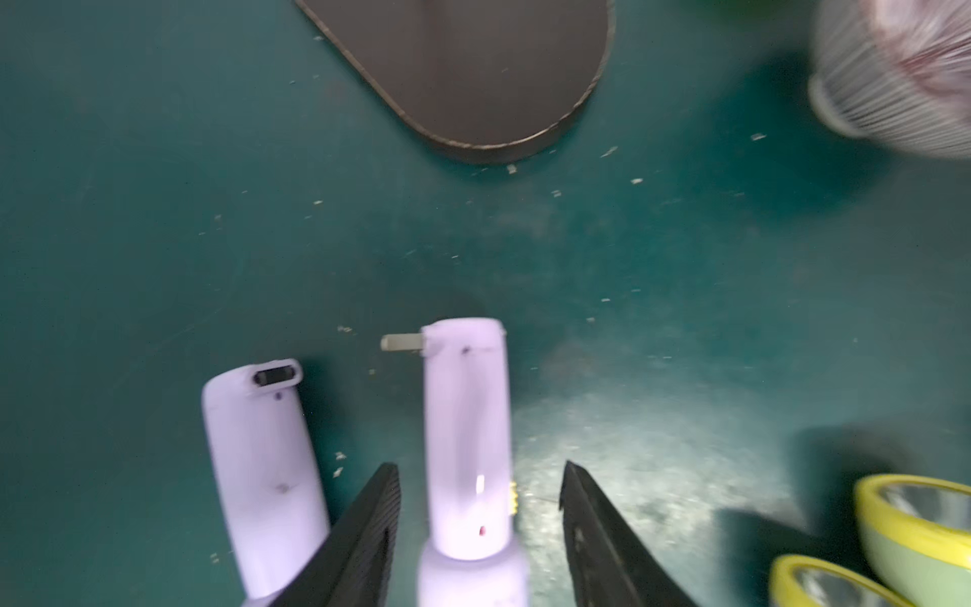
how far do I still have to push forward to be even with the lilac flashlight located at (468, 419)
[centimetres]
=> 3.5 centimeters
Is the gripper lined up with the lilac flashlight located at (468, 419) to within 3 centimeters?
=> Yep
